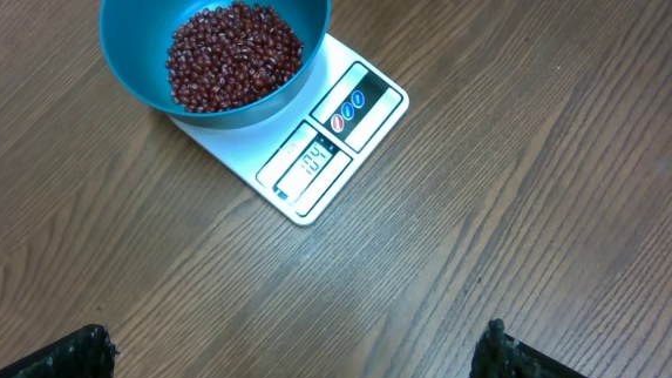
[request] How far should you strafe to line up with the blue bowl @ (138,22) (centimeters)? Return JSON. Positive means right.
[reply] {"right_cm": -12.8}
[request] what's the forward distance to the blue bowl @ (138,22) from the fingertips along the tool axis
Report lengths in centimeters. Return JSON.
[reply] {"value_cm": 26.8}
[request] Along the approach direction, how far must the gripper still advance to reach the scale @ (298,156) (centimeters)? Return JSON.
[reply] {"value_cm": 24.4}
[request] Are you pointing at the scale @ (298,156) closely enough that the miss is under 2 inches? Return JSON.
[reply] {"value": true}
